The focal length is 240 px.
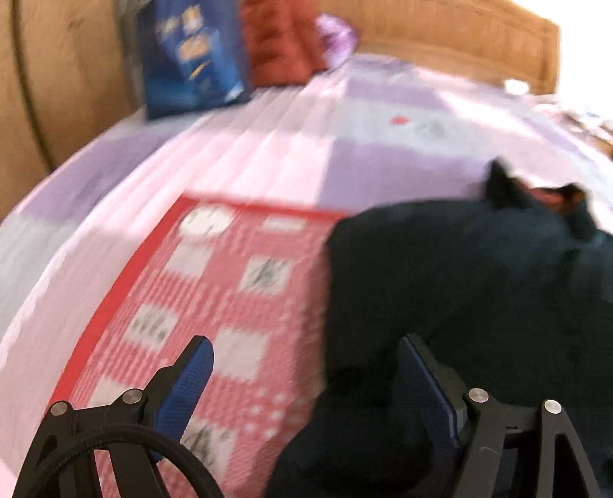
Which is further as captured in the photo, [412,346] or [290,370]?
[290,370]

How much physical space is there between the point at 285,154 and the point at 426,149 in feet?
0.683

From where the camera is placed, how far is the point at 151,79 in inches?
13.64

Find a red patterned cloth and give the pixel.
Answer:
(230, 291)

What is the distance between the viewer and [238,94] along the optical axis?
407 mm

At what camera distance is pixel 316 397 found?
13.7 cm

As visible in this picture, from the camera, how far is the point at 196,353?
0.303 ft

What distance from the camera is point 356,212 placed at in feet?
0.770

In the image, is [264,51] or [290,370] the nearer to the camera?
[290,370]

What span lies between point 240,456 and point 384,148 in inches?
14.47

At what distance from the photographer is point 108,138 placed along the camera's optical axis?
389mm

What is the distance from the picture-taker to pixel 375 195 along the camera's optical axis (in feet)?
0.813

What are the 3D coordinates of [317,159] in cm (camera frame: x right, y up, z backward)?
(1.9, 11.9, -28.6)

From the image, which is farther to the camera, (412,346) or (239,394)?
(239,394)

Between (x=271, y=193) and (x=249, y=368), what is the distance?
0.578ft

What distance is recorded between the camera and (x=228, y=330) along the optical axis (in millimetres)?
164

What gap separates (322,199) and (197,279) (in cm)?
14.4

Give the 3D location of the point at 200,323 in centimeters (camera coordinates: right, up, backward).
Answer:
(-7.6, -5.1, -16.6)
